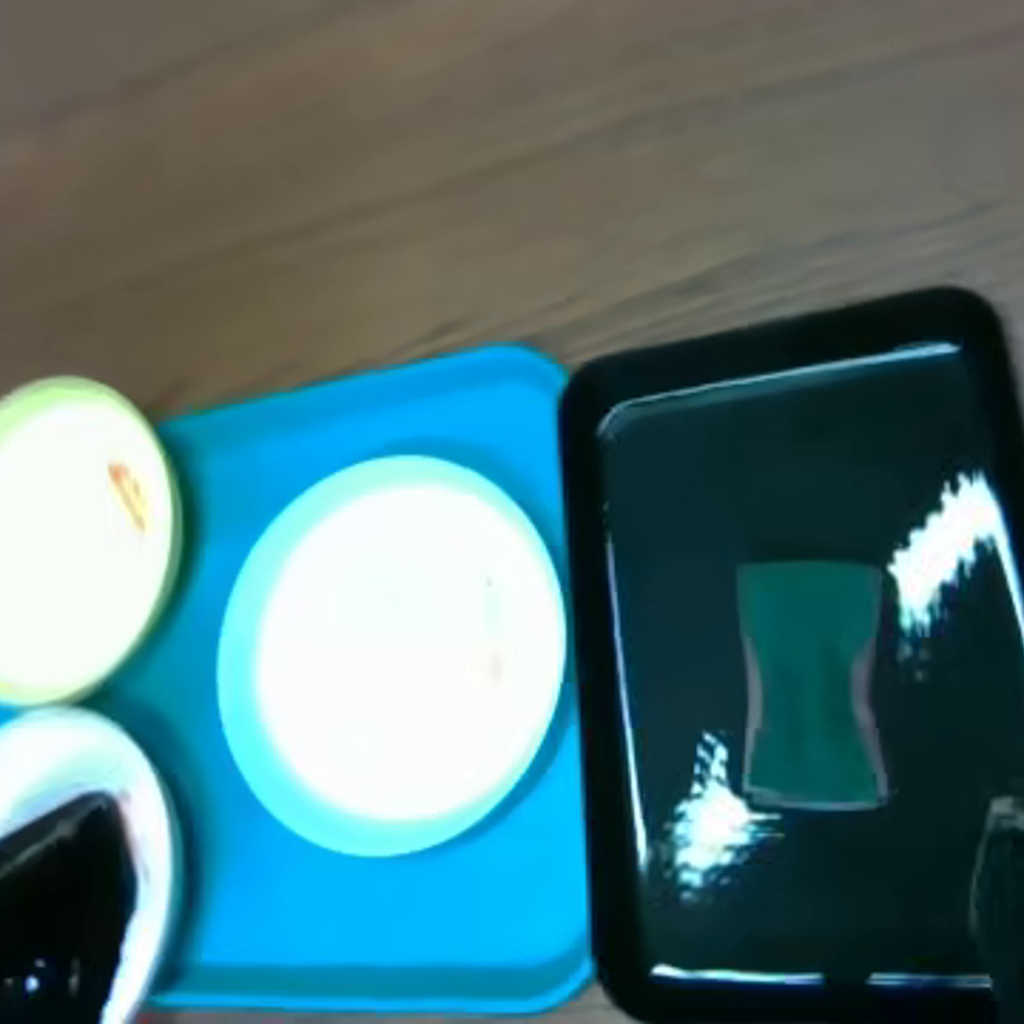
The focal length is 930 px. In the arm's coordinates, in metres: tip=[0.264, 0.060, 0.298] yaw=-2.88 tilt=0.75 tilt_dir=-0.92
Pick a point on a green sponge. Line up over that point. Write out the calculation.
Green sponge: pixel (814, 601)
Spot straight below the gripper: (799, 775)
Error right in the picture ≈ 0.010 m
Error up in the picture ≈ 0.067 m
Picture right, in the arm's axes = (cos(yaw), sin(yaw)) = (cos(-2.88), sin(-2.88)) = (-0.966, -0.259)
Picture up, in the arm's axes = (-sin(yaw), cos(yaw)) = (0.259, -0.966)
Move = error right * picture right + error up * picture up = 0.010 * (-0.966, -0.259) + 0.067 * (0.259, -0.966) = (0.008, -0.067) m
Goal = tip + move = (0.264, 0.060) + (0.008, -0.067) = (0.272, -0.007) m
Distance to move = sqrt(0.008^2 + (-0.067)^2) = 0.067 m
Lined up before the move (within 0.02 m)? 0.067 >= 0.02, so no
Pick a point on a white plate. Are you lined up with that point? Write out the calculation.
White plate: pixel (391, 655)
Spot straight below the gripper: (799, 775)
Error right in the picture ≈ -0.194 m
Error up in the picture ≈ 0.054 m
Picture right, in the arm's axes = (cos(yaw), sin(yaw)) = (cos(-2.88), sin(-2.88)) = (-0.966, -0.259)
Picture up, in the arm's axes = (-sin(yaw), cos(yaw)) = (0.259, -0.966)
Move = error right * picture right + error up * picture up = -0.194 * (-0.966, -0.259) + 0.054 * (0.259, -0.966) = (0.201, -0.002) m
Goal = tip + move = (0.264, 0.060) + (0.201, -0.002) = (0.465, 0.058) m
Distance to move = sqrt(0.201^2 + (-0.002)^2) = 0.201 m
Lined up (within 0.02 m)? 0.201 >= 0.02, so no
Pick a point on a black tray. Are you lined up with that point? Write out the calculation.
Black tray: pixel (814, 436)
Spot straight below the gripper: (799, 775)
Error right in the picture ≈ 0.013 m
Error up in the picture ≈ 0.144 m
Picture right, in the arm's axes = (cos(yaw), sin(yaw)) = (cos(-2.88), sin(-2.88)) = (-0.966, -0.259)
Picture up, in the arm's axes = (-sin(yaw), cos(yaw)) = (0.259, -0.966)
Move = error right * picture right + error up * picture up = 0.013 * (-0.966, -0.259) + 0.144 * (0.259, -0.966) = (0.025, -0.142) m
Goal = tip + move = (0.264, 0.060) + (0.025, -0.142) = (0.289, -0.082) m
Distance to move = sqrt(0.025^2 + (-0.142)^2) = 0.144 m
Lined up (within 0.02 m)? 0.144 >= 0.02, so no
